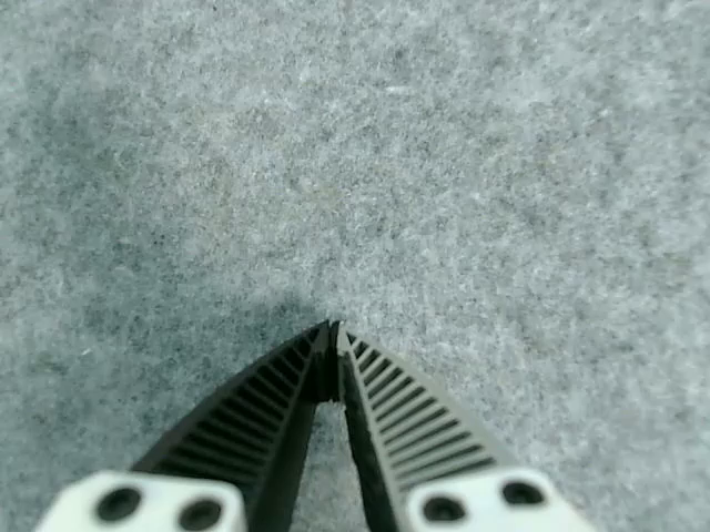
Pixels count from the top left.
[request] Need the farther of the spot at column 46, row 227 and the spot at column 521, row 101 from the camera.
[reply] The spot at column 46, row 227
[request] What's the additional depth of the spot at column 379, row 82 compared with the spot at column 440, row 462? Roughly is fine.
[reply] About 0.06 metres
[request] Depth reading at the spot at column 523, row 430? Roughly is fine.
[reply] About 0.13 metres
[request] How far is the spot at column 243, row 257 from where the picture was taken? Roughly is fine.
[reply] About 0.14 metres
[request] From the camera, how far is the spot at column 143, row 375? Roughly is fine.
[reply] About 0.15 metres
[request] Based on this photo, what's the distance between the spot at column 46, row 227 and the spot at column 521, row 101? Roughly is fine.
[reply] About 0.15 metres
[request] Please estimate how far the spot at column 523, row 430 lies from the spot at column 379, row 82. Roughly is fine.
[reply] About 0.10 metres
